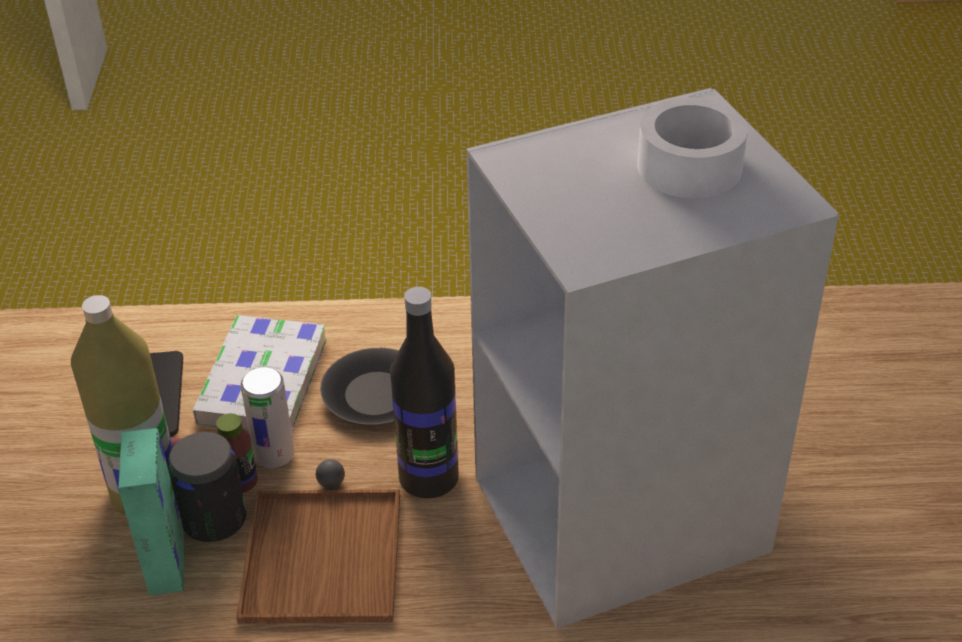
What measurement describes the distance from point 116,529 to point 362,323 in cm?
46.4

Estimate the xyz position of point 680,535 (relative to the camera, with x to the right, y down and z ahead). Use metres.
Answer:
(0.224, 0.241, 1.553)

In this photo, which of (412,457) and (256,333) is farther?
(256,333)

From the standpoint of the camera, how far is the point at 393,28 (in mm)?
4033

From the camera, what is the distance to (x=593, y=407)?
135.3 centimetres

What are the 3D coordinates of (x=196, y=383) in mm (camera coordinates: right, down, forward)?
(-387, 84, 1882)

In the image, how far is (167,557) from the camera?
5.177 ft

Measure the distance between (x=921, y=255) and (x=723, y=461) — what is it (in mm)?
1916

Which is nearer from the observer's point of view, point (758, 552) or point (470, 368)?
point (758, 552)

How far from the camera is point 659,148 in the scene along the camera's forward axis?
131.9 centimetres

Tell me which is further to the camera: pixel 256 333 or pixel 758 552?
pixel 256 333

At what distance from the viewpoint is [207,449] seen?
64.01 inches

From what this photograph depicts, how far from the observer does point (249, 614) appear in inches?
62.26

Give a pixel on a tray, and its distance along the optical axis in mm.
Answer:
(321,557), 1652 mm

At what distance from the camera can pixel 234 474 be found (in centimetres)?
163.3

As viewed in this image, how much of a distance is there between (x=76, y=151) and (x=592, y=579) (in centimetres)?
247.6

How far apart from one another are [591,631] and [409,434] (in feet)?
1.028

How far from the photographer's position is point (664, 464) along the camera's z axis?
4.779 ft
